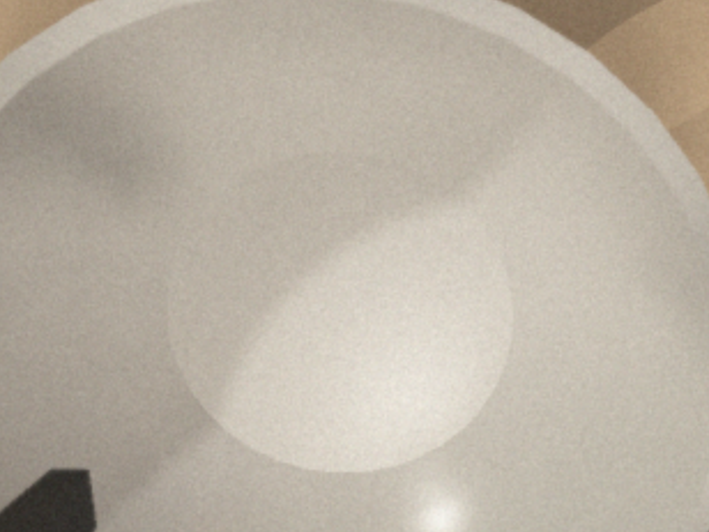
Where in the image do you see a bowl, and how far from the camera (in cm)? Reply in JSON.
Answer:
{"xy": [318, 342], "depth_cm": 12.3}

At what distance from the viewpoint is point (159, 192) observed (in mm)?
113

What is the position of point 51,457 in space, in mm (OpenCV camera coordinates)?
(-42, 27, 114)

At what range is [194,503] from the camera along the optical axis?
12.5 centimetres

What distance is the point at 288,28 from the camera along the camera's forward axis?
0.091 m

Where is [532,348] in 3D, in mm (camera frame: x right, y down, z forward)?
(27, 13, 119)

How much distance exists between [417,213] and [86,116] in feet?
0.150

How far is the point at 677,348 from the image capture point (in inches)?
3.82

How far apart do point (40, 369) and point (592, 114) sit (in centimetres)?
8.0

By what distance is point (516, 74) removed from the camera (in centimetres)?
8.8

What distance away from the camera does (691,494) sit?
0.313 ft

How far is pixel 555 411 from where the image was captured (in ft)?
0.384

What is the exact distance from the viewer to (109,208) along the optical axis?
0.362 feet

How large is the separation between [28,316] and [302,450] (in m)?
0.046

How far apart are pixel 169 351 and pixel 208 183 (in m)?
0.028
